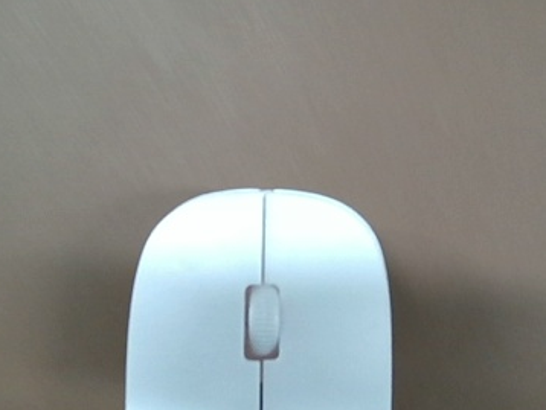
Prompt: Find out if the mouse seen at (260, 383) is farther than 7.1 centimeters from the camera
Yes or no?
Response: yes

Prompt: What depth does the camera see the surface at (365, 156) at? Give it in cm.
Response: around 16 centimeters

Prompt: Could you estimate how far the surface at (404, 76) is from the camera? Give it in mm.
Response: around 157 millimeters

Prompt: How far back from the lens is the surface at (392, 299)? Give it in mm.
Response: around 159 millimeters

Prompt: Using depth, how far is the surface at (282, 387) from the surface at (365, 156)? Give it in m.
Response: around 0.07 meters

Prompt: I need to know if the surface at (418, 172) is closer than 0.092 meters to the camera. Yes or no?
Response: no

